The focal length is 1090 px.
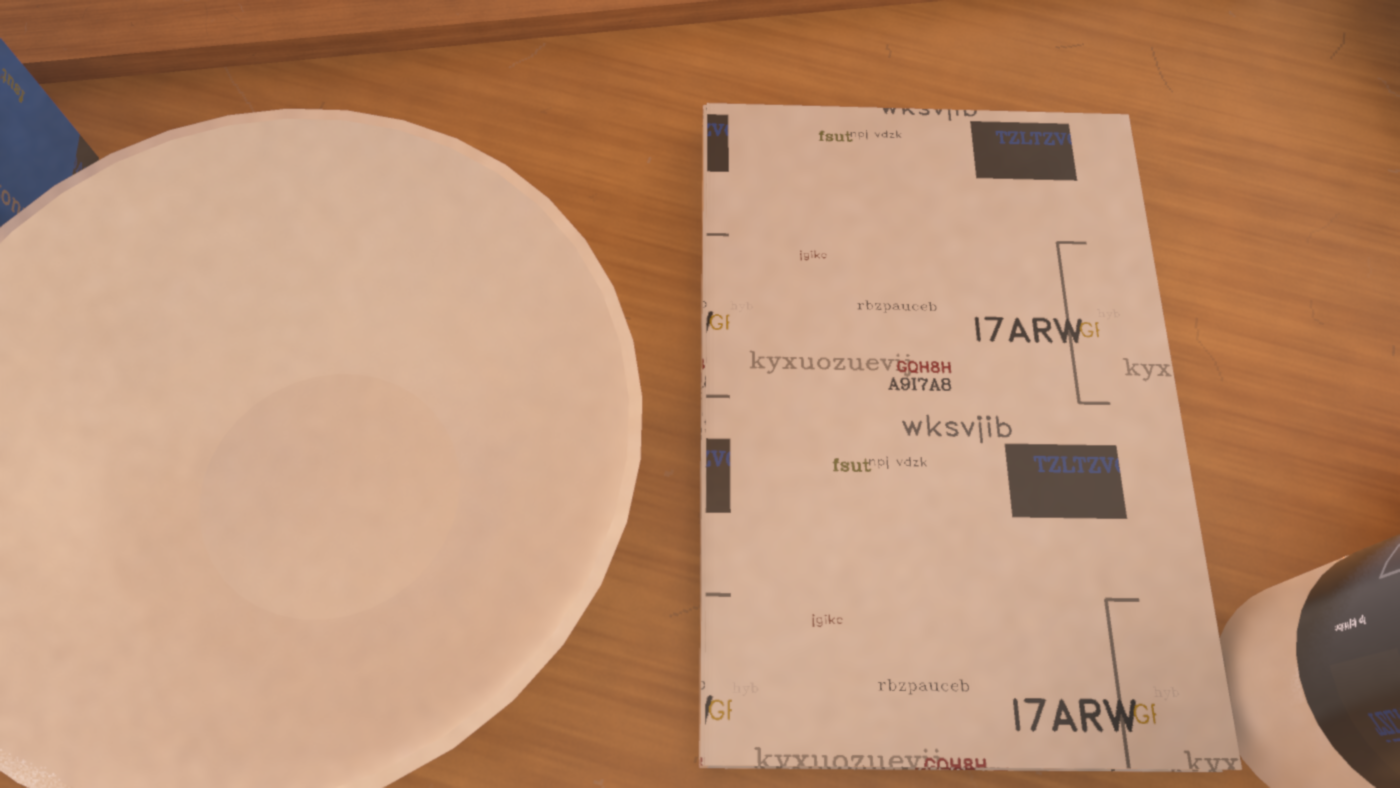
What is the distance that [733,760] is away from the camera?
0.857ft

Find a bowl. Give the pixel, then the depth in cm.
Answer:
(296, 454), 29.3 cm

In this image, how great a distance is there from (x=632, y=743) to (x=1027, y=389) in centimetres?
14.2

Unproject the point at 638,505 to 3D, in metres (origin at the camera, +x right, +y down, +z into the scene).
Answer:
(-0.017, 0.030, 0.296)

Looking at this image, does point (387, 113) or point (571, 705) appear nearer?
point (571, 705)

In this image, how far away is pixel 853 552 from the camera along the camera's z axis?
282 millimetres

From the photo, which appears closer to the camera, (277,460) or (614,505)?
(614,505)

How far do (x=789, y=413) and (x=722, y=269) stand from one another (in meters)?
0.05

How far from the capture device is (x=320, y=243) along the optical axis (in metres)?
0.30

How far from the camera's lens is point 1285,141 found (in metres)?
0.35

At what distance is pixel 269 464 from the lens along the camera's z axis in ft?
0.96

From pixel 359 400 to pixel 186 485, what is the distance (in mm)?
49

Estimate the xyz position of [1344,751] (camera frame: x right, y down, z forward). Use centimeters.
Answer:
(14.0, 7.8, 23.6)

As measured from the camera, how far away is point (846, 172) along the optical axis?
12.82 inches

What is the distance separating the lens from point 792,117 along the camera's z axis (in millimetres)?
332

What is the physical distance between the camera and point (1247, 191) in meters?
0.34

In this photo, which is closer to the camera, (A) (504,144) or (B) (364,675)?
(B) (364,675)

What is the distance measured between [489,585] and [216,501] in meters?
0.08
